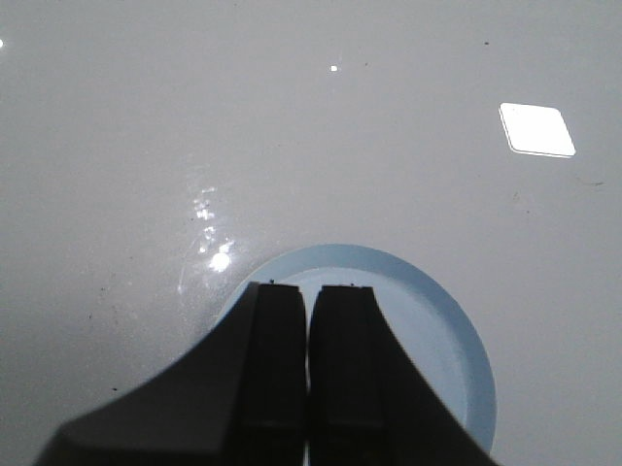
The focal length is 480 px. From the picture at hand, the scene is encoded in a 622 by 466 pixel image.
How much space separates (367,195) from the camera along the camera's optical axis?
0.411 meters

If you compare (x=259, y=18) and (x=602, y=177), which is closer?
(x=602, y=177)

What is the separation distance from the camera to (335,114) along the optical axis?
0.466 m

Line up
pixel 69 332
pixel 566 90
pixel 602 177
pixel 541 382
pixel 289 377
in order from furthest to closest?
pixel 566 90, pixel 602 177, pixel 541 382, pixel 69 332, pixel 289 377

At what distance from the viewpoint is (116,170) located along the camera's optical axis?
1.277 feet

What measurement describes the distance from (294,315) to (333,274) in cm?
26.1

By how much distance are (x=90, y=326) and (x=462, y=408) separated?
25.0 cm

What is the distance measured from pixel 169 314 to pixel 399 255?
0.179 m

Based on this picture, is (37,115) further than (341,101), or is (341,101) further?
(341,101)

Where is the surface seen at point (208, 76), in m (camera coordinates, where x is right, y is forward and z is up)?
(-0.102, 0.472, 0.134)

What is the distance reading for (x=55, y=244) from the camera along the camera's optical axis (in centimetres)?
34.4

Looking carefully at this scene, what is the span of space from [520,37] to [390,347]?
0.607m

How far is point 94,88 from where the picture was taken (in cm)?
44.0

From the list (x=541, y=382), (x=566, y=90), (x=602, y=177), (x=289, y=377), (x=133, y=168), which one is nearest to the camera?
(x=289, y=377)

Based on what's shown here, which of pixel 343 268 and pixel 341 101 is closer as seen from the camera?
pixel 343 268

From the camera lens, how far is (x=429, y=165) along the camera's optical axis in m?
0.442

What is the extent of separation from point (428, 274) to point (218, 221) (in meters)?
0.170

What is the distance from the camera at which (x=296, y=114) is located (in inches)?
18.04

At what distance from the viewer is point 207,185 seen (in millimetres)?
393

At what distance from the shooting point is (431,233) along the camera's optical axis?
0.397 meters

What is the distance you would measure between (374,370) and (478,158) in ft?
1.339

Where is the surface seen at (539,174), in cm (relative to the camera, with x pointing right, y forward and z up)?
(21.7, 45.6, 3.5)

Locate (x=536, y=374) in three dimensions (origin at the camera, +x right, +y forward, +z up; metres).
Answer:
(0.158, 0.338, -0.115)
